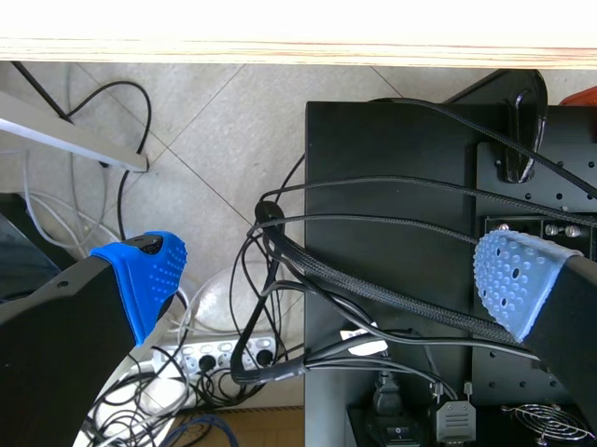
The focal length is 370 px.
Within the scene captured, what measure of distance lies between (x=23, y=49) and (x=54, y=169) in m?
0.857

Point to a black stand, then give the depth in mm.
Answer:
(401, 234), 349 mm

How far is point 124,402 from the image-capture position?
32.27 inches

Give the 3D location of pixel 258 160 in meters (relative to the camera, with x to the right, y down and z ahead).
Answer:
(-0.096, -0.161, 0.833)

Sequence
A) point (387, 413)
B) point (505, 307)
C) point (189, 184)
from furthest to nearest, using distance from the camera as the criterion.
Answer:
point (189, 184)
point (387, 413)
point (505, 307)

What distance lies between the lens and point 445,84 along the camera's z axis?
32.57 inches

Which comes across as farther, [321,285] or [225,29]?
[321,285]

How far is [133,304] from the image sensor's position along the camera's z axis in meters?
0.091

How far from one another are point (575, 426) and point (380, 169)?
11.38 inches

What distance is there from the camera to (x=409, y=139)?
343 millimetres

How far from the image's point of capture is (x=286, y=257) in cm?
38.0

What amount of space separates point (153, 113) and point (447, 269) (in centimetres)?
73.1

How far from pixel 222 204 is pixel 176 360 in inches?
14.63

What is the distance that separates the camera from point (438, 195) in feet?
1.138

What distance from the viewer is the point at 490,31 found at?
0.112m

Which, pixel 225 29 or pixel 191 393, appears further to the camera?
pixel 191 393

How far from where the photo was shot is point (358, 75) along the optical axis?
0.827 meters

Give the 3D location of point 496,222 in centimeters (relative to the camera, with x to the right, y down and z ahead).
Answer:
(18.1, -0.9, 33.8)
